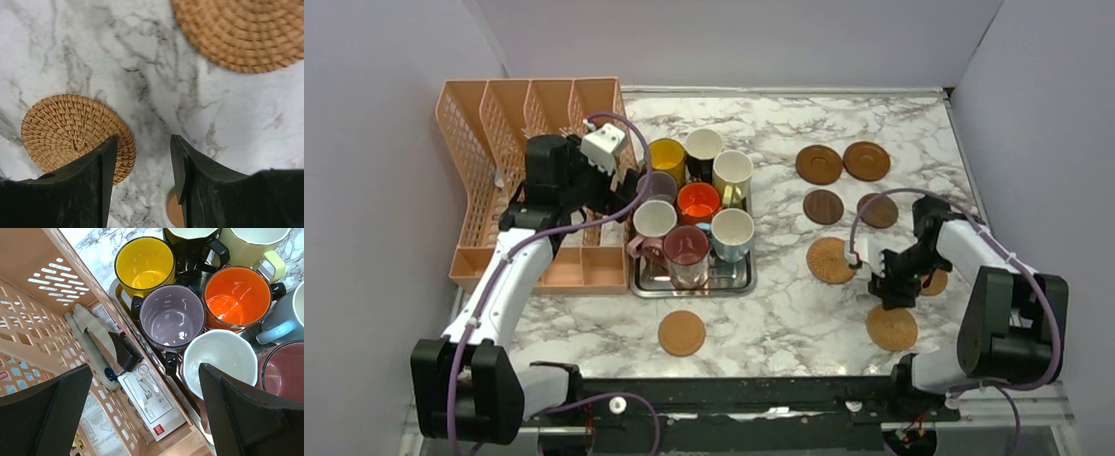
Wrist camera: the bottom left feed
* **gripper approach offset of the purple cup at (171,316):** 16 centimetres
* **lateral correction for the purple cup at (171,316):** right 4 centimetres
